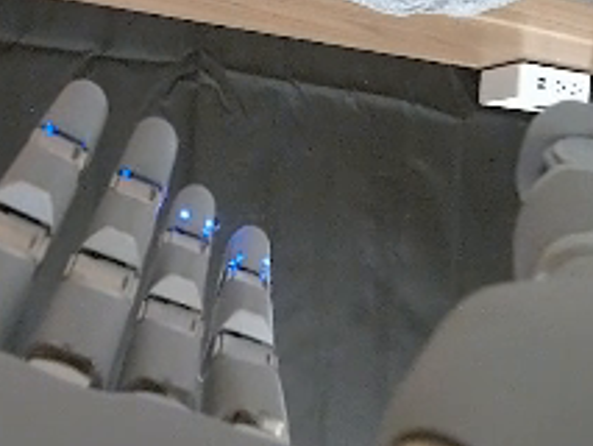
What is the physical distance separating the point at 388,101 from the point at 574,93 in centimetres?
27.8

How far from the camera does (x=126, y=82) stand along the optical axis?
645 mm

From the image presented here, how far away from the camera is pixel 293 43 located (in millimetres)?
758

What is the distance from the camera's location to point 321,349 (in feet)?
2.522

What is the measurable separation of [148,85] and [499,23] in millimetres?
385

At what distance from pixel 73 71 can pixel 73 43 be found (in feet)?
0.088

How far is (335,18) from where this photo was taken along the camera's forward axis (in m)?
0.680

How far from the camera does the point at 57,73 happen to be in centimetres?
60.8

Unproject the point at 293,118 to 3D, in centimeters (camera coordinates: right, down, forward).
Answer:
(-0.8, -11.6, 75.5)

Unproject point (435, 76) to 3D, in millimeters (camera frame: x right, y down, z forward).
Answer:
(183, -184, 880)

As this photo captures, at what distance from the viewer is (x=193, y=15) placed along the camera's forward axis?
672 millimetres

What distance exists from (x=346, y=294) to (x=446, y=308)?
16.9 cm

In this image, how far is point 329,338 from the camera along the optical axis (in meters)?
0.775

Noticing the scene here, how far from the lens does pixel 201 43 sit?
0.691m

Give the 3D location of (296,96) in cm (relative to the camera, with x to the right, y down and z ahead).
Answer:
(-0.5, -14.2, 75.8)

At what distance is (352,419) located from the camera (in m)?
0.793
